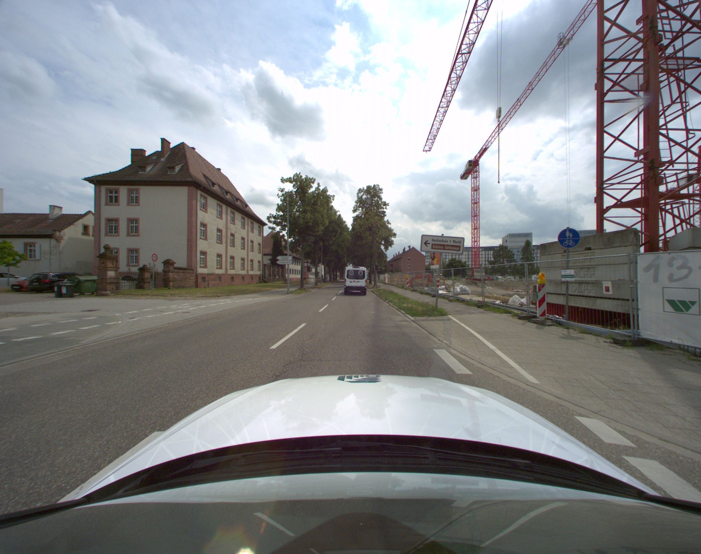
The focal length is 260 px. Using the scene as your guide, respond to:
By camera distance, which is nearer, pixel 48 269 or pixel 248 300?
pixel 248 300

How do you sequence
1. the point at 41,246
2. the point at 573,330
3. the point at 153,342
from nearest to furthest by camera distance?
1. the point at 153,342
2. the point at 573,330
3. the point at 41,246

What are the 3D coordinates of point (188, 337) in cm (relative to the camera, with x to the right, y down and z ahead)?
(-431, 159, 677)

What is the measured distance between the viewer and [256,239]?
48058 mm

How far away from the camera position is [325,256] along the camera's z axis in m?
52.8

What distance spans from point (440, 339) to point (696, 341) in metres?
4.56

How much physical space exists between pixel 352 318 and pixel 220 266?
3148cm

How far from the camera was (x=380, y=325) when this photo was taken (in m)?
8.54

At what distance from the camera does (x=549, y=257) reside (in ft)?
35.7

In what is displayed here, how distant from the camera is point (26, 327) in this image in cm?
787

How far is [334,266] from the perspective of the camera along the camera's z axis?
76.7 metres

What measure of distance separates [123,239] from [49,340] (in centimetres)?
2918

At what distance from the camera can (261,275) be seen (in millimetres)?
51090

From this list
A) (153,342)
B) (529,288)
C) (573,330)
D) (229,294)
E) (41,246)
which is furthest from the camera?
(41,246)

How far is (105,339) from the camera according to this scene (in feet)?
22.0

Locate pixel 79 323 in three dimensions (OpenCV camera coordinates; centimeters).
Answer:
(-917, 156, 871)

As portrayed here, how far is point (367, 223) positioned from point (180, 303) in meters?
25.4

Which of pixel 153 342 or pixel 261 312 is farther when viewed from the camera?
pixel 261 312

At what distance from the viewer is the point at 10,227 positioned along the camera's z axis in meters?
30.2

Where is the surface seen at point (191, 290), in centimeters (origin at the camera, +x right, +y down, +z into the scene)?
(-1515, 138, 2431)

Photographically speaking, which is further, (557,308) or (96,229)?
(96,229)

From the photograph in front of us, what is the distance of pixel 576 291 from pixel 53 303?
25.0 m

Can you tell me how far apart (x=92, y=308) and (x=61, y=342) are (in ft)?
26.7
